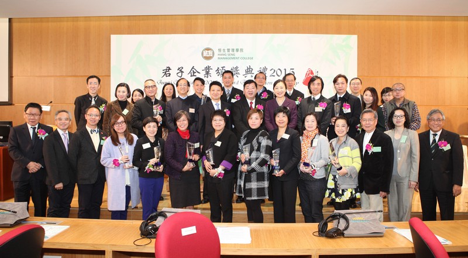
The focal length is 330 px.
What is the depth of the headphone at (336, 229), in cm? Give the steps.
Opposite edges: (318, 225), (349, 225)
True size parallel to the image plane ≈ 20.4 cm
Size in the image = 349 - 318 = 31 px
Distance from the camera = focal length × true size / size in the image = 330 × 20.4 / 31 = 217.2 cm
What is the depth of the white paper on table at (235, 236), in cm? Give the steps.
Opposite edges: (218, 234), (250, 234)
True size parallel to the image plane ≈ 21.3 cm
Size in the image = 250 - 218 = 32 px
Distance from the camera = focal length × true size / size in the image = 330 × 21.3 / 32 = 219.7 cm
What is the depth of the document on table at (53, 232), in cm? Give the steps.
Opposite edges: (44, 232), (69, 226)
True size parallel to the image plane ≈ 17.2 cm
Size in the image = √((69 - 44)² + (232 - 226)²) = 26 px
Distance from the camera = focal length × true size / size in the image = 330 × 17.2 / 26 = 218.3 cm
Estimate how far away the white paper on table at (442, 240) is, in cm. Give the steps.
Opposite edges: (393, 230), (451, 244)
True size parallel to the image plane ≈ 38.9 cm
Size in the image = √((451 - 393)² + (244 - 230)²) = 60 px
Distance from the camera = focal length × true size / size in the image = 330 × 38.9 / 60 = 213.9 cm
